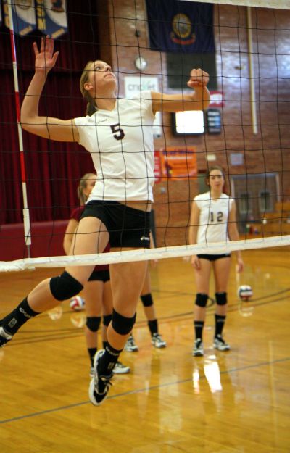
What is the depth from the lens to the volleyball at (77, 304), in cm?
814.8
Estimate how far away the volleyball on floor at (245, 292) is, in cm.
810.9
